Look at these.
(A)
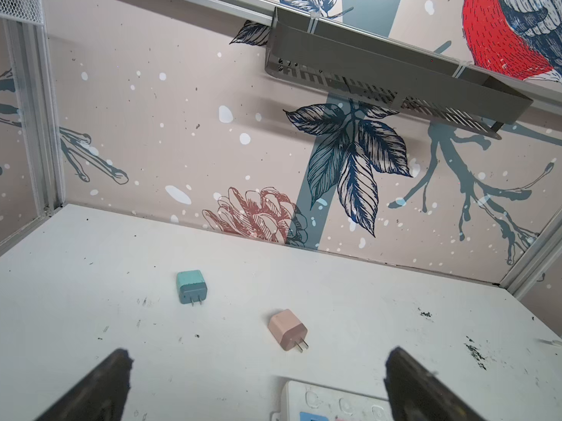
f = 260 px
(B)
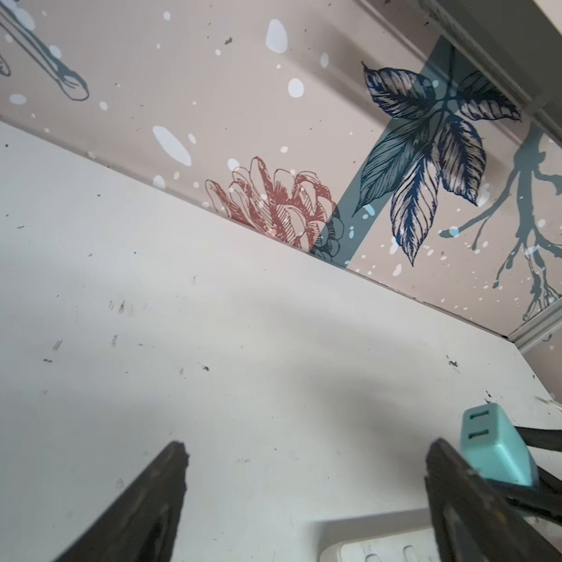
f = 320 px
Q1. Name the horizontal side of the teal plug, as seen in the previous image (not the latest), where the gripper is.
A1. Right.

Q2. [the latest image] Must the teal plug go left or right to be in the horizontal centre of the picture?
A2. Left.

